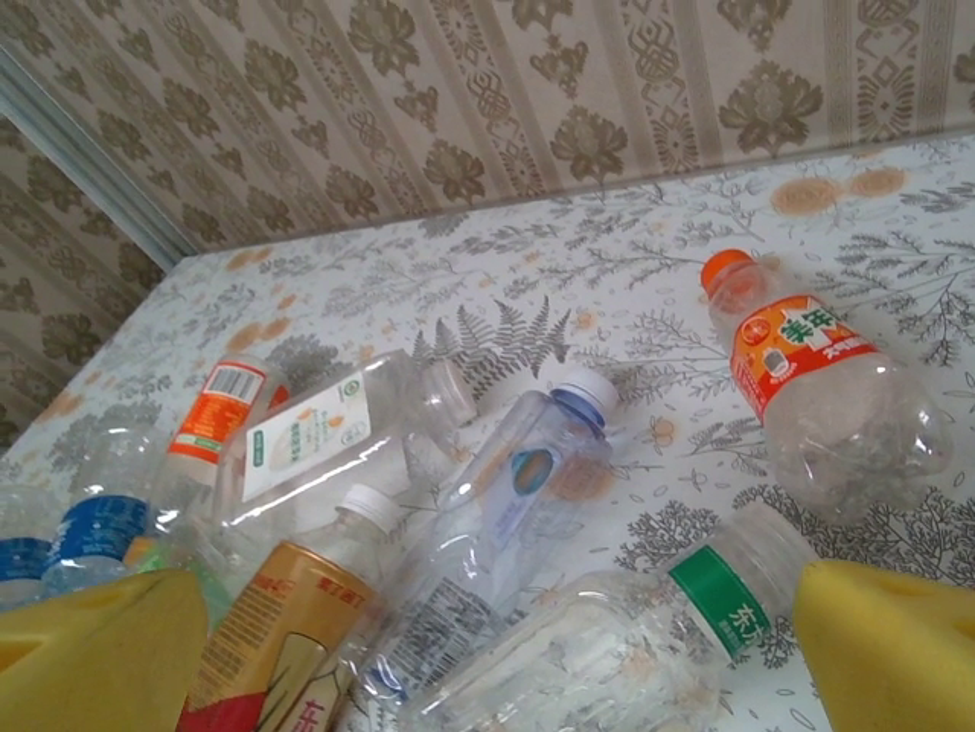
<question>left or right of the jaws: the orange-brown label seen at (x=794, y=336)
Tell me briefly.</question>
<answer>Looks like right.</answer>
<question>left or right to line up w/ the blue-labelled bottle seen at (x=107, y=517)? Tell me briefly.</question>
<answer>Hmm, left.</answer>
<question>After going 5.5 inches forward, am I still short of the blue-labelled bottle seen at (x=107, y=517)?</question>
<answer>Yep.</answer>
<question>How far should I advance the hand so its fingertips are level with the orange-brown label seen at (x=794, y=336)? Tell me briefly.</question>
<answer>It's 6.4 inches.</answer>
